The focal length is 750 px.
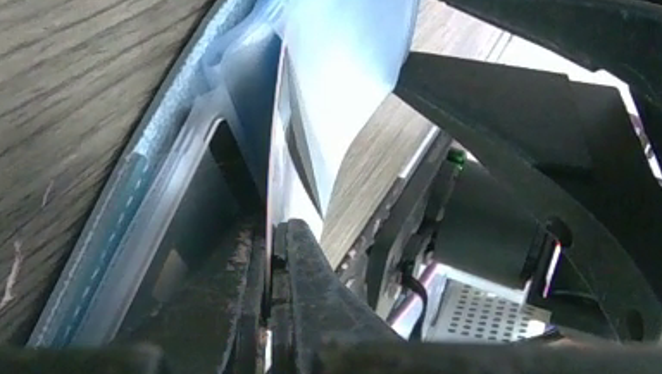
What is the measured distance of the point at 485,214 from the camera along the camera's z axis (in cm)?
40.9

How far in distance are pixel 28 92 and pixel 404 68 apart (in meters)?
0.15

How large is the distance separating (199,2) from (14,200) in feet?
0.15

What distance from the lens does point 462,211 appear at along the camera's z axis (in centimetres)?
41.1

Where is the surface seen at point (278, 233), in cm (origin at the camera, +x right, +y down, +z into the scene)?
(-0.9, 0.8, 13.0)

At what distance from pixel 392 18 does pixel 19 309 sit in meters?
0.12

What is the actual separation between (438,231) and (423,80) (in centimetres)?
20.5

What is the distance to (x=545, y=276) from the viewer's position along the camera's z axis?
0.41 metres

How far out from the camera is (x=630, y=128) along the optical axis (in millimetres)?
211

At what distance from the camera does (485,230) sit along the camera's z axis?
0.41 metres

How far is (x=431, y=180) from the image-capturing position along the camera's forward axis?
0.40 meters

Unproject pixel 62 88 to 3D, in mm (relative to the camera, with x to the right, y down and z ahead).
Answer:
(-35, -13, 95)

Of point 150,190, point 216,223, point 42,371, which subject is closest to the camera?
point 42,371

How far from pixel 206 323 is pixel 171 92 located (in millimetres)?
45

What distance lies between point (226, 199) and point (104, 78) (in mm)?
49

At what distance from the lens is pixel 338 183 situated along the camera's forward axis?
253 millimetres

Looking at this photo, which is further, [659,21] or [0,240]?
[659,21]

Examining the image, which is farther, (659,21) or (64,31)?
(659,21)

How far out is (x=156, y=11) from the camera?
0.359 ft

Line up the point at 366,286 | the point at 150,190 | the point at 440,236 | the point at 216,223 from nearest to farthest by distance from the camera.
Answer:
the point at 150,190, the point at 216,223, the point at 366,286, the point at 440,236

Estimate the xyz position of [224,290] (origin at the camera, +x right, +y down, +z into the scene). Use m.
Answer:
(-0.014, 0.014, 0.100)

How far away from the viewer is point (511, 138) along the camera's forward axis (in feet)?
0.67

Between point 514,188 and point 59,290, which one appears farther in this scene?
point 514,188
